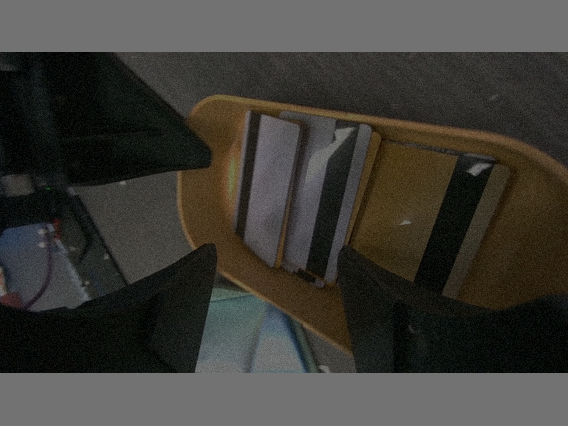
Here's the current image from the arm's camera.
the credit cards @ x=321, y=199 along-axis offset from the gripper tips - 2.3 cm
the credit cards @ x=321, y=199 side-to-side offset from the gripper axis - 2.5 cm right
